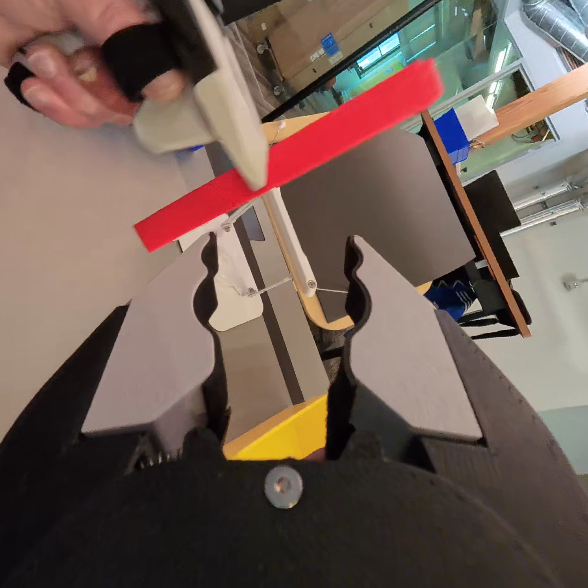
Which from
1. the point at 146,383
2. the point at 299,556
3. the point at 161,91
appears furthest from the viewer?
the point at 161,91

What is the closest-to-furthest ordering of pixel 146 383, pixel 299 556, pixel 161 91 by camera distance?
pixel 299 556 → pixel 146 383 → pixel 161 91

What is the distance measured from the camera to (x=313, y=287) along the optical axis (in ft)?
1.485

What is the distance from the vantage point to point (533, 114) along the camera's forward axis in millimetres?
2250

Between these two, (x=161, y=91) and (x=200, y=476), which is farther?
(x=161, y=91)

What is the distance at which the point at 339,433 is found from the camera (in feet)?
1.272

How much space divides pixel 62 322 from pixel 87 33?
27.9cm

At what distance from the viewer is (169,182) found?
527 millimetres

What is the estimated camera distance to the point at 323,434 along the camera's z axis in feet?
1.914

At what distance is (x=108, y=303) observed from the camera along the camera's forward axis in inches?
14.49

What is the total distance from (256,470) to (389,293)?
0.212 ft

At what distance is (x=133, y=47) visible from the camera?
129 mm

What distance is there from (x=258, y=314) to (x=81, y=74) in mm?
496

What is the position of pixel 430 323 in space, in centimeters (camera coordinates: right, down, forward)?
(3.7, 0.8, 8.9)

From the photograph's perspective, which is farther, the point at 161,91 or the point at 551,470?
the point at 161,91

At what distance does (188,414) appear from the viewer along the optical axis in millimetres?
69

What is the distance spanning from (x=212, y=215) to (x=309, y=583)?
169 millimetres

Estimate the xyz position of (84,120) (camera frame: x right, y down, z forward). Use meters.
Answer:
(-0.124, -0.103, 0.175)

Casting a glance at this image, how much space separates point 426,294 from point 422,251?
1572 mm

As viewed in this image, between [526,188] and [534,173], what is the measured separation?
0.501 metres

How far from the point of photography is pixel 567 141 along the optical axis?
3237 mm

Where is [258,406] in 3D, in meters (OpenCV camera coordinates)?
(-0.059, 0.184, 0.543)
